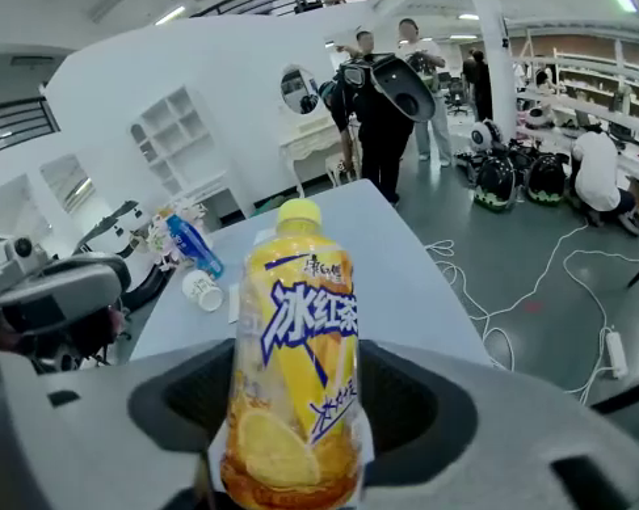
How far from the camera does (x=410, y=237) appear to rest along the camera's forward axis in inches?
15.72

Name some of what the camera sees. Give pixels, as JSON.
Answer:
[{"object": "yellow bottle", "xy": [293, 362]}]

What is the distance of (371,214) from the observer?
19.75 inches

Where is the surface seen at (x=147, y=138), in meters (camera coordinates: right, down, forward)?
(-2.097, -1.444, 1.665)

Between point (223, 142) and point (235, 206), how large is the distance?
3.107ft

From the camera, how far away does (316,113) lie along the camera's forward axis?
2197 millimetres

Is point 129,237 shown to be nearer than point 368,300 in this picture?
No

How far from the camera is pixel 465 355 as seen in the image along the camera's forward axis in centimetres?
21.2

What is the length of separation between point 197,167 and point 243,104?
3.312ft

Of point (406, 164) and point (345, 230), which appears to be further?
point (406, 164)

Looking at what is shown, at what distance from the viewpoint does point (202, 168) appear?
2178 millimetres

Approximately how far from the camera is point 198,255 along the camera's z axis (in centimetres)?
41.8

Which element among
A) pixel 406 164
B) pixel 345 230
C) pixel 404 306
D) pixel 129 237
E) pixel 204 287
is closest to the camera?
pixel 404 306

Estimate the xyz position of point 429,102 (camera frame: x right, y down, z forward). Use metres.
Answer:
(0.701, -0.909, 0.951)

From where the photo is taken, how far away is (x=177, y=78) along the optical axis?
1.48m

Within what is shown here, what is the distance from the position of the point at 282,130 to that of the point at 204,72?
48.97 inches

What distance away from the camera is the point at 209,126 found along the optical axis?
1.88 metres

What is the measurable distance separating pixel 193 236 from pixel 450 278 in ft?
4.37
